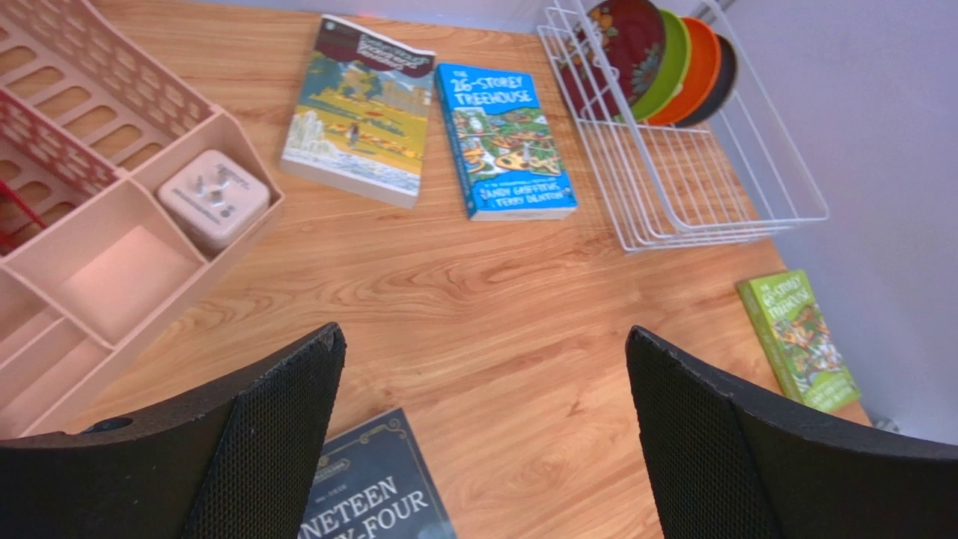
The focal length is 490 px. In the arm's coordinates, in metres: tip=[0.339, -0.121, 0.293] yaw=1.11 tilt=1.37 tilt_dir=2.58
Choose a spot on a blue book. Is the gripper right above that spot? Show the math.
Blue book: pixel (513, 177)
Going straight down, the gripper lands at: (332, 446)
Error right in the image ≈ 0.153 m
Error up in the image ≈ 0.295 m
Image right, in the arm's axes = (cos(yaw), sin(yaw)) = (cos(1.11), sin(1.11)) = (0.445, 0.896)
Image up, in the arm's axes = (-sin(yaw), cos(yaw)) = (-0.896, 0.445)
Move = error right · image right + error up · image up = 0.153 · (0.445, 0.896) + 0.295 · (-0.896, 0.445) = (-0.196, 0.268) m
New position = tip + move = (0.339, -0.121) + (-0.196, 0.268) = (0.143, 0.147) m
Distance to move = √((-0.196)² + 0.268²) = 0.332 m
Lined up (within 0.02 m)? 0.332 ≥ 0.02, so no
